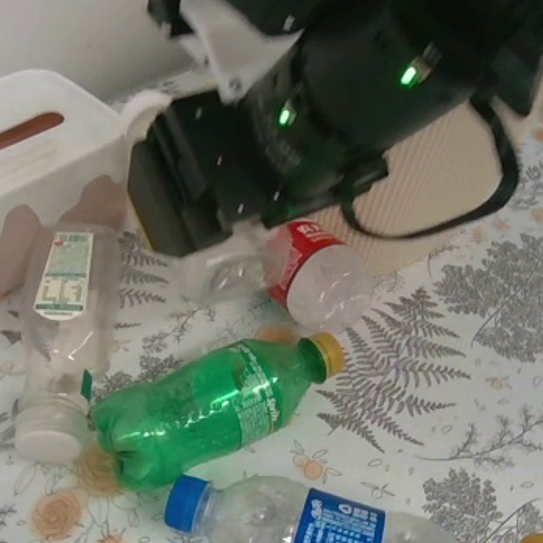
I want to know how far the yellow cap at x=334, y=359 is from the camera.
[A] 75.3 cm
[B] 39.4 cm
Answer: B
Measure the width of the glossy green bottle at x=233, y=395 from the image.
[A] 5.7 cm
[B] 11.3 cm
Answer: A
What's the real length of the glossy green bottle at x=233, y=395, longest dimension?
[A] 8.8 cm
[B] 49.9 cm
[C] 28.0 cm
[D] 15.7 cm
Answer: D
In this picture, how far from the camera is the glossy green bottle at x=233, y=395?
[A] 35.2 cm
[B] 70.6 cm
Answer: A
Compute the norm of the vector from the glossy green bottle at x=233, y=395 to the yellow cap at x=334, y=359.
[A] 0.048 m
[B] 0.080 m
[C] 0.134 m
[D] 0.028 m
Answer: B
